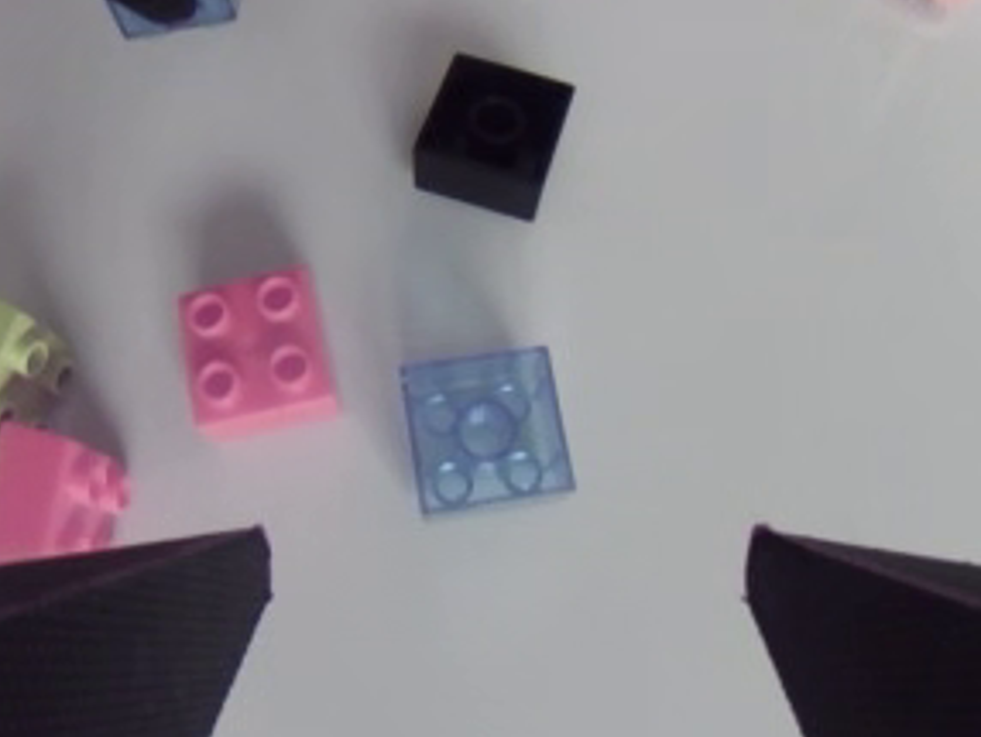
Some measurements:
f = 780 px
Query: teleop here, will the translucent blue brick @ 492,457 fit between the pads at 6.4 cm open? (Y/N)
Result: Y
